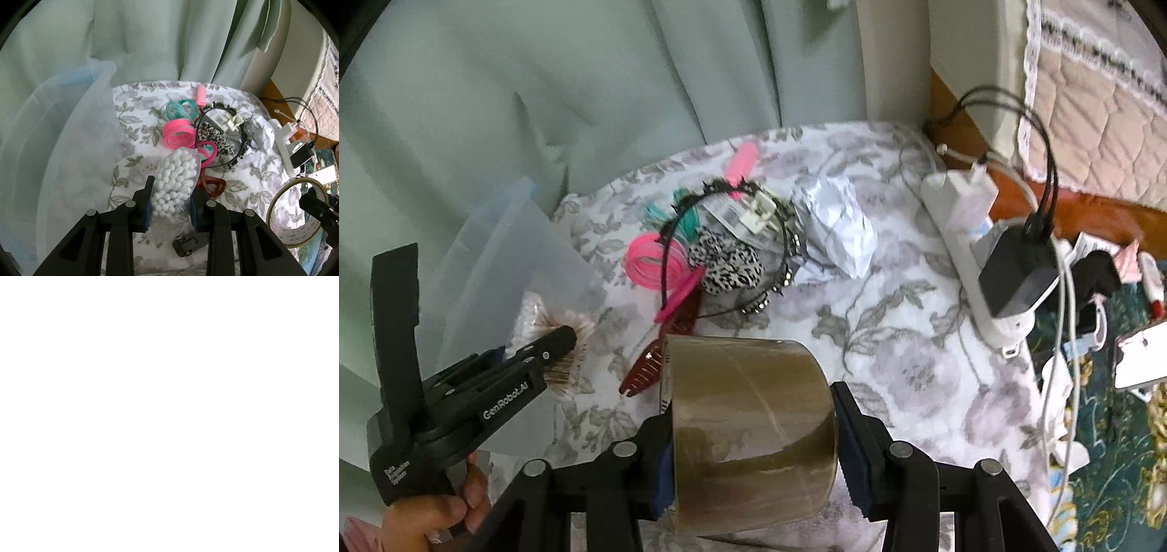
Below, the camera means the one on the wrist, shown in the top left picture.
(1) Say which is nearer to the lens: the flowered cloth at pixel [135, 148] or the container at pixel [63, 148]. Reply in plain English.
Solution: Comparing the flowered cloth at pixel [135, 148] with the container at pixel [63, 148], the nearer to the camera is the container.
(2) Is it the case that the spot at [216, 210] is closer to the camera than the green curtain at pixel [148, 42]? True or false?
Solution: True.
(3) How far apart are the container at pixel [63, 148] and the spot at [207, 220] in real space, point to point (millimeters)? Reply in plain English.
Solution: The distance of the container at pixel [63, 148] from the spot at [207, 220] is about 117 mm.
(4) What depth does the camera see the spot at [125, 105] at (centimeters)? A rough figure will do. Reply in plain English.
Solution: Measured from the camera, the spot at [125, 105] is 34 cm away.
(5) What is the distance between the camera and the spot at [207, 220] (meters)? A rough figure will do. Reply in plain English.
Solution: The spot at [207, 220] is at a depth of 0.07 m.
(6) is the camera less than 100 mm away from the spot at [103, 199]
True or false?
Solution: False.
